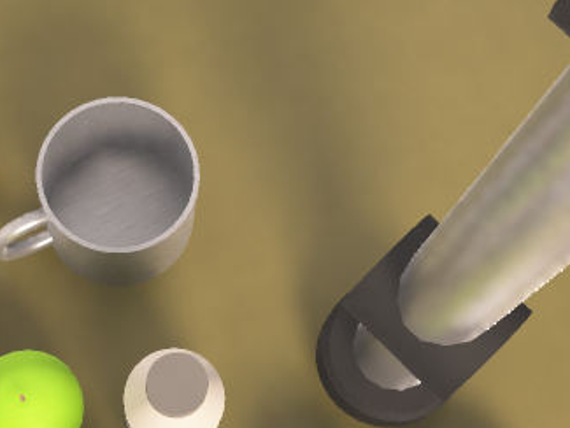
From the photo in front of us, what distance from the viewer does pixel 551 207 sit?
470mm

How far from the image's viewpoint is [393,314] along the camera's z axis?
666mm

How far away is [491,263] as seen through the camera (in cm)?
53.9

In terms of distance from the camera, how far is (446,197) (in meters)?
0.861

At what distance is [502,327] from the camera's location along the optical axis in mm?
659

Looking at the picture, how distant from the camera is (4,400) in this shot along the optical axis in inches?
29.10

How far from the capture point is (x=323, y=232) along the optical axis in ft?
2.775

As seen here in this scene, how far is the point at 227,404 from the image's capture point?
0.810 m

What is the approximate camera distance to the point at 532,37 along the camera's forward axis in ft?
2.942
